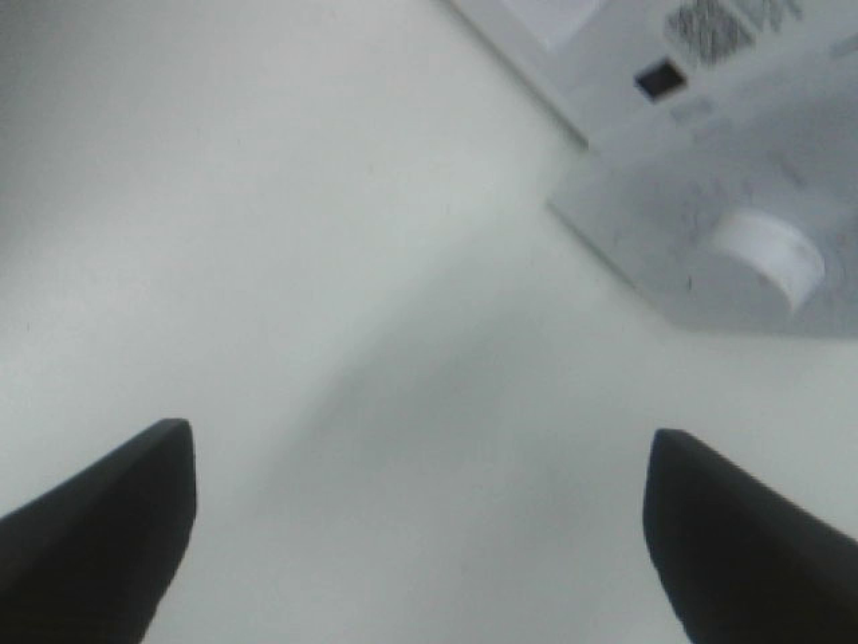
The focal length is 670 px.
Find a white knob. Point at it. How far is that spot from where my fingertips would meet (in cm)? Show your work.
Where the fingertips would meet: pixel (430, 472), depth ≈ 12.0 cm
White knob: pixel (764, 262), depth ≈ 19.8 cm
Ahead = object depth - fingertip depth = 19.8 - 12.0 = 7.8 cm
Right of the fingertips ≈ 9.8 cm
Down from the fingertips ≈ -4.2 cm
Total distance = √(ahead² + right² + down²) = √(7.8² + 9.8² + (-4.2)²) = 13.2 cm
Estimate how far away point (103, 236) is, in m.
0.267
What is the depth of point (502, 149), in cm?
30.3
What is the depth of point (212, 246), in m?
0.273
